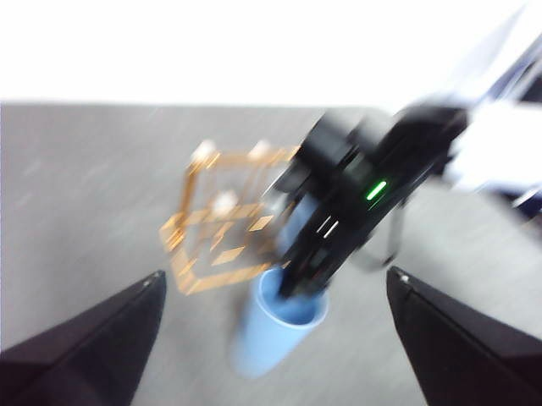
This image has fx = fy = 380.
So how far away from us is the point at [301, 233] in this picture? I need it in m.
0.405 m
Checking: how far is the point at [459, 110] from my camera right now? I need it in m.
0.298 m
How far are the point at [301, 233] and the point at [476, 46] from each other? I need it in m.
1.169 m
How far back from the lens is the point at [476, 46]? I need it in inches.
48.9 in
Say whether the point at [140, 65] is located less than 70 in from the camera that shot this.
yes
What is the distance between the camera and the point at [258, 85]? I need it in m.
0.954 m
